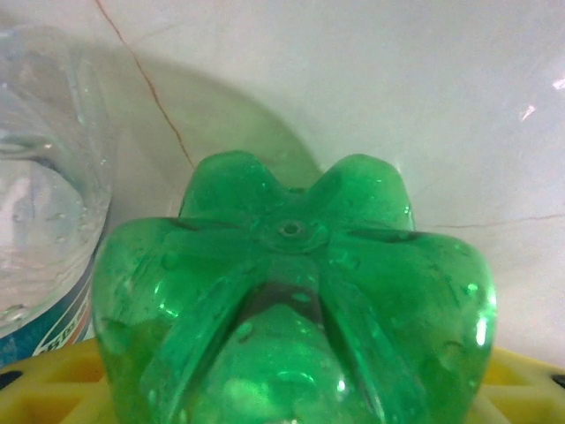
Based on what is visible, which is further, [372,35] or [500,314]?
[500,314]

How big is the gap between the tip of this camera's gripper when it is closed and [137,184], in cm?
5.8

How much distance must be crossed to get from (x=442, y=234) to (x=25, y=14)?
0.10 m

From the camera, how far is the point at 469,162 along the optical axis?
0.236 feet

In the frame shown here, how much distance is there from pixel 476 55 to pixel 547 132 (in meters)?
0.02

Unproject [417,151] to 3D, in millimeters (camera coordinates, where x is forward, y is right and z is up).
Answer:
(73, 29, 13)

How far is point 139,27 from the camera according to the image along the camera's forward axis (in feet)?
0.23

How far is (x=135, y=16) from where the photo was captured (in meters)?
0.07

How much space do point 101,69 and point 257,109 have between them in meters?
0.04

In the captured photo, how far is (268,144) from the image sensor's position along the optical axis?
0.260ft

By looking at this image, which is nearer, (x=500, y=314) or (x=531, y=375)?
(x=531, y=375)

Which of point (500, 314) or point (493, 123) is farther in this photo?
point (500, 314)

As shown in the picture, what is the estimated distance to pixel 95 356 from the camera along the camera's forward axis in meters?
0.07

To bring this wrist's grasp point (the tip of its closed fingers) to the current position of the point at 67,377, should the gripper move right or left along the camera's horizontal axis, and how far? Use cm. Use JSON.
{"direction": "left", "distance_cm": 4.2}

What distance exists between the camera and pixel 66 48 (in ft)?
0.25

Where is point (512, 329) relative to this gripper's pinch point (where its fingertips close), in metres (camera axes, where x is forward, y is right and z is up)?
(0.001, 0.063, 0.001)

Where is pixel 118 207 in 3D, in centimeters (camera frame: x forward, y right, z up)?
(10.1, -4.7, 0.1)

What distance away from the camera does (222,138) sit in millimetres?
81

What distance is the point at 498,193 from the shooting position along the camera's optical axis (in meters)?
0.07

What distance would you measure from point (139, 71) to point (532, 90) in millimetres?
79

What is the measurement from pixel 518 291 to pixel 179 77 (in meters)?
0.10

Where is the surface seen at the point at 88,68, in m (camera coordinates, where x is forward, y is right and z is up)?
(0.078, -0.044, 0.033)

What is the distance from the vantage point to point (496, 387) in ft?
0.20

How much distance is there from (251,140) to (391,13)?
0.04m
